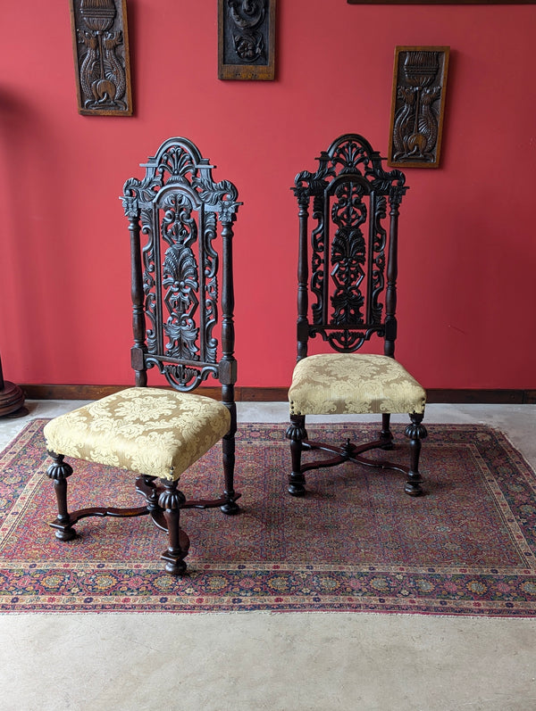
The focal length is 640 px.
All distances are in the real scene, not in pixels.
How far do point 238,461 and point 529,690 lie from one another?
1.59 m

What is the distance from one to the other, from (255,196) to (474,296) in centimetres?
136

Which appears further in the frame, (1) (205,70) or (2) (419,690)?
(1) (205,70)

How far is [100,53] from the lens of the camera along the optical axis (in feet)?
10.7

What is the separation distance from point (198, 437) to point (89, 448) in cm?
37

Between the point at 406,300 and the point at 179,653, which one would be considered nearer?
the point at 179,653

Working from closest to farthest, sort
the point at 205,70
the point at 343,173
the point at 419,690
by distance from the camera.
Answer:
the point at 419,690 → the point at 343,173 → the point at 205,70

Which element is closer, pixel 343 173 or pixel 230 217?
pixel 230 217

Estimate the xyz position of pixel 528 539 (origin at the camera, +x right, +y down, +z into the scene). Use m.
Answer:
(0.98, 0.69, 2.40)

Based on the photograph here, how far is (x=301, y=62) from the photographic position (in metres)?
3.31

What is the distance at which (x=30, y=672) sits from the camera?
5.77ft

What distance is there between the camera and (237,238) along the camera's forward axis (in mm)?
3553

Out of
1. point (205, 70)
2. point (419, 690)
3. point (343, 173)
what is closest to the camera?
point (419, 690)

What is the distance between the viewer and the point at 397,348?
3.71 m

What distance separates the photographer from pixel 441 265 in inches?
141

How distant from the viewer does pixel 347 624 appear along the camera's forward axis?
1.95 metres

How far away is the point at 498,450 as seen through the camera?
314cm

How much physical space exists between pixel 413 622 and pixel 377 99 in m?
2.58

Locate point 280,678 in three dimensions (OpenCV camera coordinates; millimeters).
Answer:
(35, 885, 1748)

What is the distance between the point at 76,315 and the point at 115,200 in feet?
2.29

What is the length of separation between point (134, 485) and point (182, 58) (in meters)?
2.18

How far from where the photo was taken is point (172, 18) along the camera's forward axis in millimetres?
3260

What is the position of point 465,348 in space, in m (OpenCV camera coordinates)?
(1.15, -0.04, 3.71)
